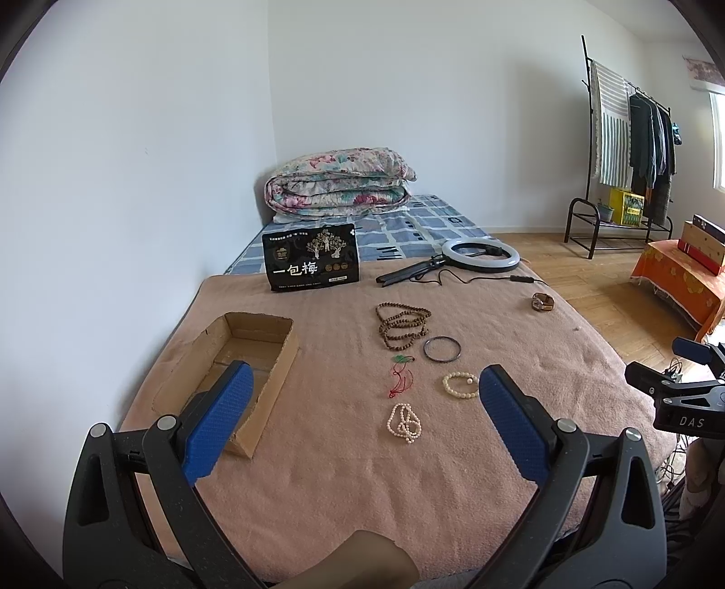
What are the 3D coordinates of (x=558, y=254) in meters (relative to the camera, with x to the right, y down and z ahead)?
(1.328, -0.214, 1.566)

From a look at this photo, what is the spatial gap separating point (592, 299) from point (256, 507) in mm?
1572

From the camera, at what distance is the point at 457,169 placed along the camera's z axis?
172.0 cm

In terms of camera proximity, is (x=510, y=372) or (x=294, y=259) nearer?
(x=510, y=372)

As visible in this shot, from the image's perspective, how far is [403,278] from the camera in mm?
720

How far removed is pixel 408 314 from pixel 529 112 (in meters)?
1.968

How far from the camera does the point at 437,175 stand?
173.8 centimetres

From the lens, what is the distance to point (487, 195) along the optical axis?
181.5 cm

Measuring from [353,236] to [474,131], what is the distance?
59.35 inches

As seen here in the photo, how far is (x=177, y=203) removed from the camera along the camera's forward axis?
0.618 m

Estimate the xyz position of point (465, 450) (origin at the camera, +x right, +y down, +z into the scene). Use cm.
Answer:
(13.4, 21.7, 30.7)

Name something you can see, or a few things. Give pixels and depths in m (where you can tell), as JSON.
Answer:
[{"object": "dark bangle", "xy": [442, 348]}, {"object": "black snack bag", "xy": [311, 264], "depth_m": 0.694}, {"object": "white pearl strand", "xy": [404, 422]}, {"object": "cream bead bracelet", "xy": [460, 384]}, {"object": "brown bead necklace", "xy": [402, 325]}, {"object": "watch", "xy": [543, 301], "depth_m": 0.578}]

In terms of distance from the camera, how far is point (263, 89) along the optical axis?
125.7 cm

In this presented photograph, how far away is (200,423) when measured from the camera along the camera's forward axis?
0.069 metres

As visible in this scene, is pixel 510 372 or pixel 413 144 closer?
pixel 510 372

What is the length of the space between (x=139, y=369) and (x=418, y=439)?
0.554 m

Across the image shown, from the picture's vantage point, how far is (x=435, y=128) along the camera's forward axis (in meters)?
1.585

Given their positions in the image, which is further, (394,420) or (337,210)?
(337,210)
